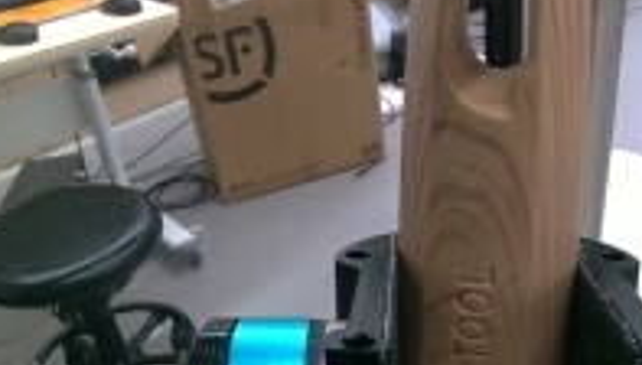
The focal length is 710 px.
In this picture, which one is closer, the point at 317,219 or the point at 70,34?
the point at 70,34

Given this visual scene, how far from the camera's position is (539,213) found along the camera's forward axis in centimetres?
8.8

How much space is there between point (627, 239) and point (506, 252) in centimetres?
64.4

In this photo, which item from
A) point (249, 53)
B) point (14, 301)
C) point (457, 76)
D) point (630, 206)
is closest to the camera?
point (457, 76)

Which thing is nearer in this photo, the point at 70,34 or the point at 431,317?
the point at 431,317

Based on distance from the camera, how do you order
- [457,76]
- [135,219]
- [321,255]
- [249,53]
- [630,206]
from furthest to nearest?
[249,53] > [321,255] > [135,219] > [630,206] > [457,76]

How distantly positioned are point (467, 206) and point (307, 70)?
198.2 centimetres

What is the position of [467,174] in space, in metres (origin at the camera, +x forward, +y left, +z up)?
(0.088, -0.019, 0.001)

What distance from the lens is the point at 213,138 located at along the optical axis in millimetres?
2053

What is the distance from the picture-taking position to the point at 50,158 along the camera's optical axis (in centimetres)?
253.1

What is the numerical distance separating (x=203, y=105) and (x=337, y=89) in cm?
37.9

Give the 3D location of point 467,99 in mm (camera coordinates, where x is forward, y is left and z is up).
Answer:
(86, -18, 10)

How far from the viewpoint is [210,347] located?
88 mm

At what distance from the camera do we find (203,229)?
2.032 metres

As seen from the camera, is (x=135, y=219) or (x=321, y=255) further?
(x=321, y=255)

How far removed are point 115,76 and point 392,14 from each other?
103.3 cm

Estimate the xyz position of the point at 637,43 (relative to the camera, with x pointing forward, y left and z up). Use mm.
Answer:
(2872, -1314, 580)

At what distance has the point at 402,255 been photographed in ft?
0.320

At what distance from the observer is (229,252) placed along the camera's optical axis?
1.916 metres

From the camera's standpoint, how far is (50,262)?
115.9cm

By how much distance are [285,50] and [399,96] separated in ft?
2.259

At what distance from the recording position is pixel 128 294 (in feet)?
5.908

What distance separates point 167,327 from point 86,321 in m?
0.225
